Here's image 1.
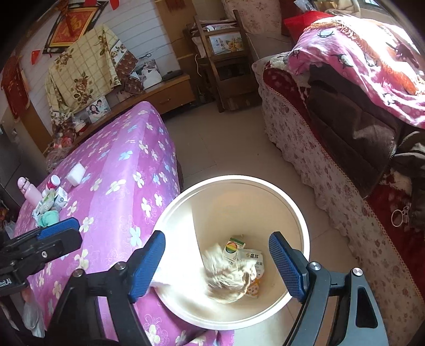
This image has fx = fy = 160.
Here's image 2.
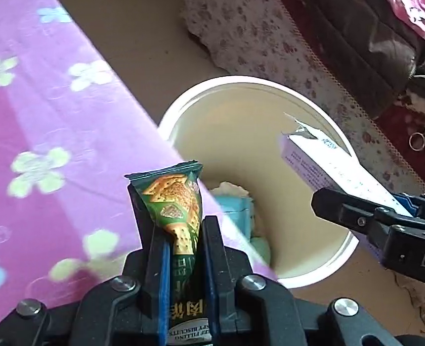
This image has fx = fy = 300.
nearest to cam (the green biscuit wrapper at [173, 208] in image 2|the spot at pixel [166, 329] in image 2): the spot at pixel [166, 329] in image 2
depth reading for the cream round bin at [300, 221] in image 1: 9 inches
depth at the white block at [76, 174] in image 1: 13 inches
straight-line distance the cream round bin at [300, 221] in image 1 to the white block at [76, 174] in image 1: 20 inches
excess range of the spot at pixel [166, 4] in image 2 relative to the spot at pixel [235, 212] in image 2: 22 inches
